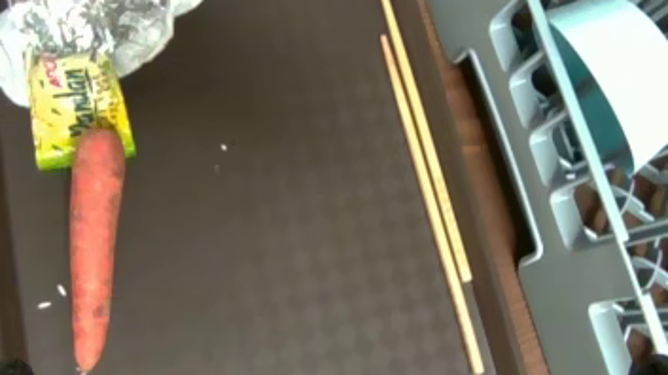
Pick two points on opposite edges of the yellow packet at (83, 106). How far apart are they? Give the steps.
Physical size ≈ 5.3 cm
Edges: (30, 115), (123, 100)
Size in pixels = sqrt((123 - 30)^2 + (115 - 100)^2) = 94 px
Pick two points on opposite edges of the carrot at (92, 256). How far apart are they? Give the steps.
Physical size ≈ 13.5 cm
Edges: (86, 372), (100, 130)
Size in pixels = sqrt((100 - 86)^2 + (372 - 130)^2) = 242 px
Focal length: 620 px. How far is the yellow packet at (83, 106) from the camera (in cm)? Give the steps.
Depth = focal length * physical size / size in pixels = 620 * 5.3 / 94 = 35.0 cm
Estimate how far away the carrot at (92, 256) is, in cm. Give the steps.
Depth = focal length * physical size / size in pixels = 620 * 13.5 / 242 = 34.6 cm
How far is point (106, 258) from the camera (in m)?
0.343
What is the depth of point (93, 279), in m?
0.336
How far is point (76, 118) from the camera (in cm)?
37.0
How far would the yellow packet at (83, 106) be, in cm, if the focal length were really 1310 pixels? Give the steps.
Depth = focal length * physical size / size in pixels = 1310 * 5.3 / 94 = 73.9 cm
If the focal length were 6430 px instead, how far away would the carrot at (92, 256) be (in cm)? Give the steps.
Depth = focal length * physical size / size in pixels = 6430 * 13.5 / 242 = 358.7 cm
